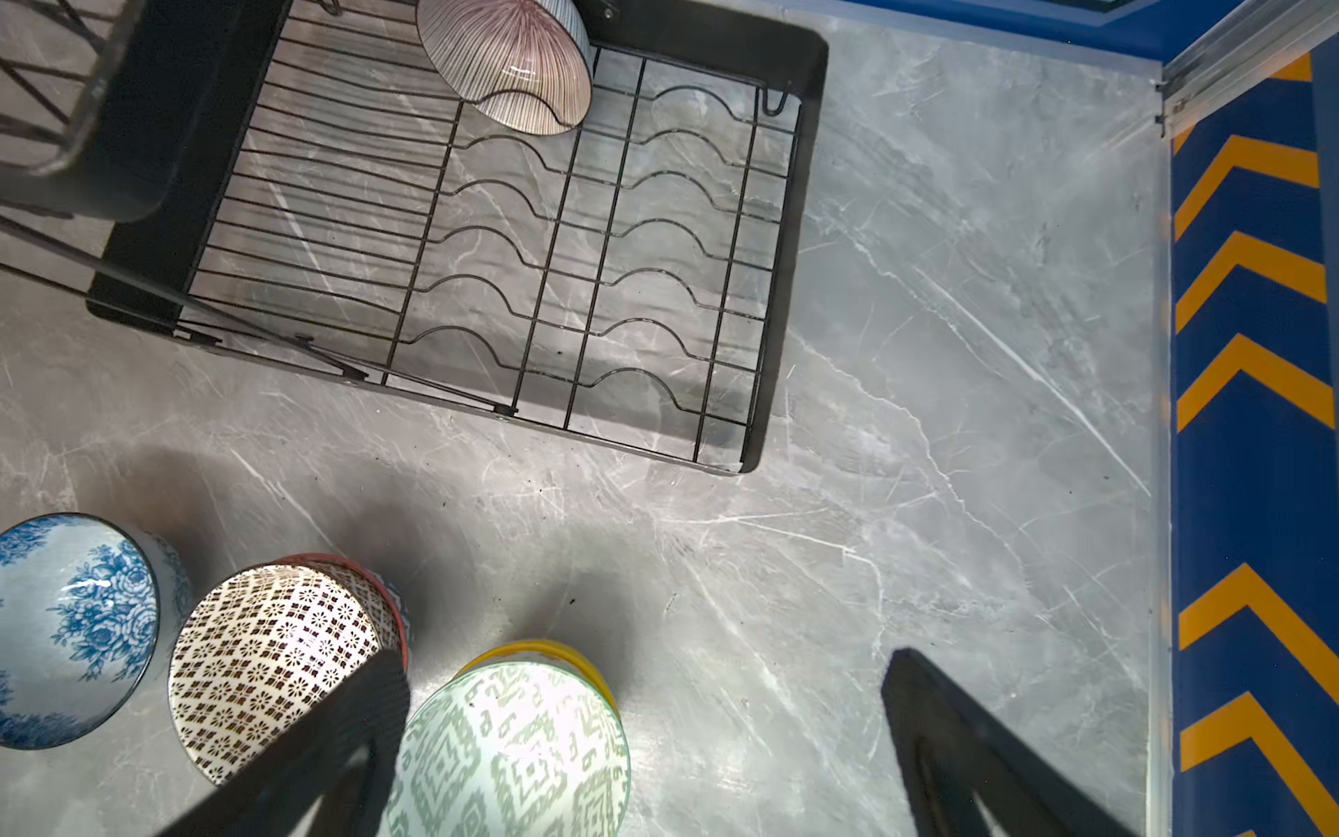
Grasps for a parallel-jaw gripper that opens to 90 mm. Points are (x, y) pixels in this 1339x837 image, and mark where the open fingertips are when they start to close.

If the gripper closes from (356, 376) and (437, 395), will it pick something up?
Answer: No

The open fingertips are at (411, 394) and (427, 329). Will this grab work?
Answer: No

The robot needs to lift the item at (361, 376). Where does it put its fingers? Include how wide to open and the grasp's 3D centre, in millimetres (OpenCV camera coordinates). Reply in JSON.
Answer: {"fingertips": [[300, 380], [325, 324]], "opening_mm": 35, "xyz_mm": [-211, -31, 291]}

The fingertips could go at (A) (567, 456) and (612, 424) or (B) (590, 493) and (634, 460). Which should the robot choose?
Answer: A

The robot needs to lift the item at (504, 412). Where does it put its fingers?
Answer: [[545, 450], [561, 412]]

